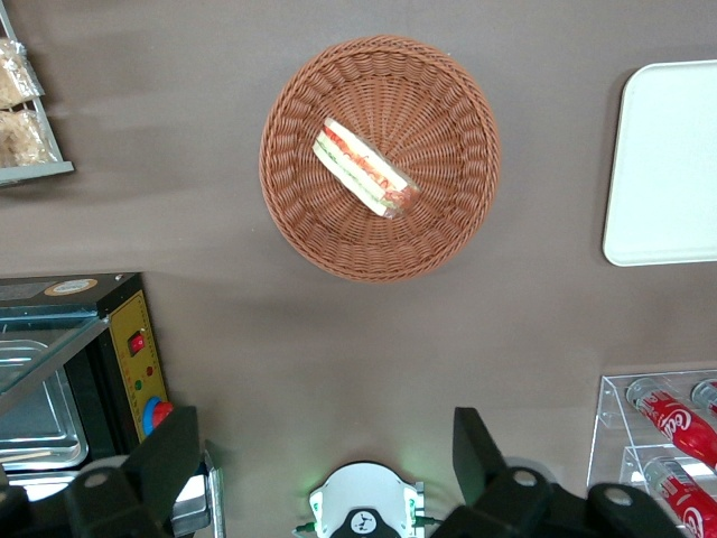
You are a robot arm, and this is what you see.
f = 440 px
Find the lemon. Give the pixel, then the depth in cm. Can't see any lemon.
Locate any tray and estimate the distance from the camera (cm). x=667, y=168, 58 centimetres
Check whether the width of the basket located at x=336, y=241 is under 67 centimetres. Yes.
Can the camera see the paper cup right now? No.
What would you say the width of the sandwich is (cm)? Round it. About 5 centimetres.
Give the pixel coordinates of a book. Not in the image.
